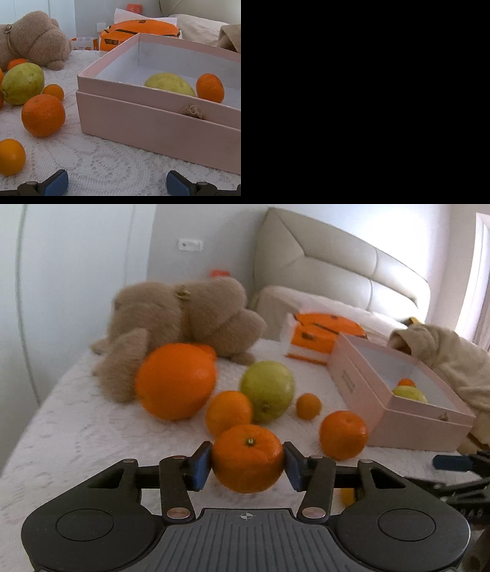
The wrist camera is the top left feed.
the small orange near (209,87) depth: 9.1 inches.
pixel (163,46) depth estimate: 12.6 inches.
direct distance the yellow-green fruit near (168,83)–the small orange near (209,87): 3.4 inches.
